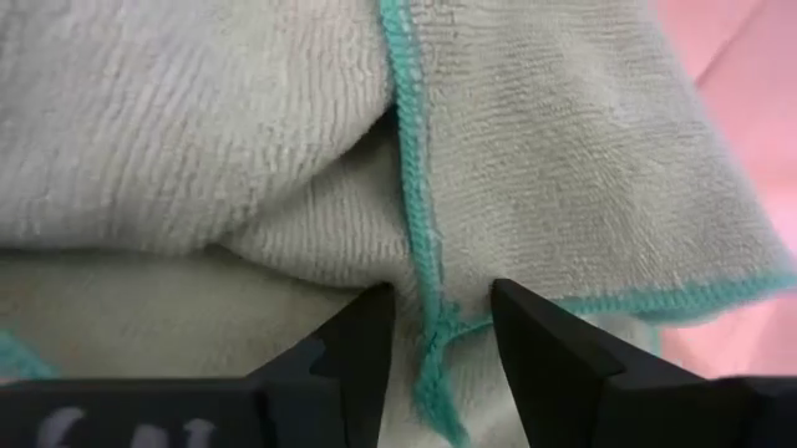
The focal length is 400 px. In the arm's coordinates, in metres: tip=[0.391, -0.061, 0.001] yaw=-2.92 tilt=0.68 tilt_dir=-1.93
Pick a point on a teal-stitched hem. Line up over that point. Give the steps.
Teal-stitched hem: at (429, 330)
Spot straight below the gripper: (439, 298)
Gap right in the picture ≈ -0.005 m
Gap up in the picture ≈ -0.008 m
Picture right, in the arm's axes = (cos(yaw), sin(yaw)) = (cos(-2.92), sin(-2.92)) = (-0.976, -0.220)
Picture up, in the arm's axes = (-sin(yaw), cos(yaw)) = (0.220, -0.976)
Move = gap right × picture right + gap up × picture up = -0.005 × (-0.976, -0.220) + (-0.008) × (0.220, -0.976) = (0.003, 0.009) m
New position = tip + move = (0.391, -0.061) + (0.003, 0.009) = (0.394, -0.052) m
Distance to move = √(0.003² + 0.009²) = 0.009 m
Lined up before moving (within 0.02 m)? 0.009 < 0.02, so yes
